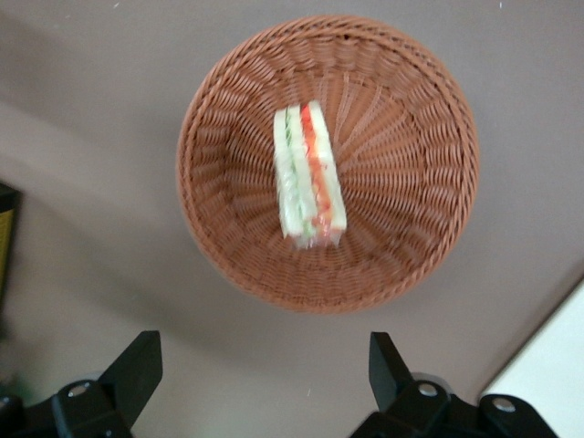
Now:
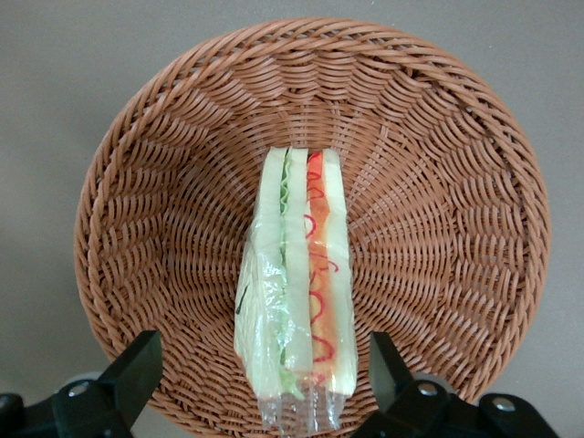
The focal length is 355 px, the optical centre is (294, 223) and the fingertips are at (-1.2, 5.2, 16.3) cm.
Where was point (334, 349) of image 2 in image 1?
[329, 205]
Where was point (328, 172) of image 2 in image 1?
[313, 115]
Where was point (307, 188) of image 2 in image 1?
[301, 128]
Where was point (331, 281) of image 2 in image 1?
[323, 173]
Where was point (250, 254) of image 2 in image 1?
[276, 174]
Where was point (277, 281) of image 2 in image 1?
[292, 179]
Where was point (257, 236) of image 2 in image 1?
[277, 162]
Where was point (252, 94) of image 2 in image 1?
[255, 81]
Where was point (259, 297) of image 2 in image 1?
[284, 189]
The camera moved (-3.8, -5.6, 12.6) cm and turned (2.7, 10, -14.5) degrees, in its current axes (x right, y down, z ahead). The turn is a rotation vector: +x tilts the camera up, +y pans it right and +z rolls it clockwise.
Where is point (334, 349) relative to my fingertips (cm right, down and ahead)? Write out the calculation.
Same point in image 1: (329, 205)
Lens distortion: small
Corrected for the turn = (329, 205) rotated by (-2.7, -10, 14.5) degrees = (269, 223)
Shift in y = 223 - 349 = -126 px
Pixels from centre = 223 - 223 = 0 px
Depth = (focal length * move down - pixels from centre * move ahead) / shift = (355 * (-5.6) - 0 * 12.6) / (-126) = (-1988 - 0) / (-126) = -1988 / (-126) = 15.8 cm
Right of the camera = (x - centre x) * depth / focal length = (334 - 294) * 15.8 / 355 = 1.8 cm
Down from the camera = (y - centre y) * depth / focal length = (349 - 223) * 15.8 / 355 = 5.6 cm
Offset = (right, down, depth) - fingertips = (1.8, 5.6, 15.8) - (-1.2, 5.2, 16.3) = (3.0, 0.4, -0.5) cm
Between the fingers? maybe
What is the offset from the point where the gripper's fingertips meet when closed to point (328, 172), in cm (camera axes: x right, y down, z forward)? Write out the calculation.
Same point in image 1: (313, 115)
Lens distortion: small
Corrected for the turn = (313, 115) rotated by (-2.7, -10, 14.5) degrees = (276, 133)
Shift in x = 276 - 328 = -52 px
Pixels from centre = 276 - 294 = -18 px
Depth = (focal length * move right - pixels from centre * move ahead) / shift = (355 * (-3.8) - (-18) * 12.6) / (-52) = (-1349 - (-226.8)) / (-52) = -1122.2 / (-52) = 21.6 cm
Right of the camera = (x - centre x) * depth / focal length = (328 - 294) * 21.6 / 355 = 2.1 cm
Down from the camera = (y - centre y) * depth / focal length = (172 - 223) * 21.6 / 355 = -3.1 cm
Offset = (right, down, depth) - fingertips = (2.1, -3.1, 21.6) - (-1.2, 5.2, 16.3) = (3.3, -8.3, 5.3) cm
Between the fingers? no
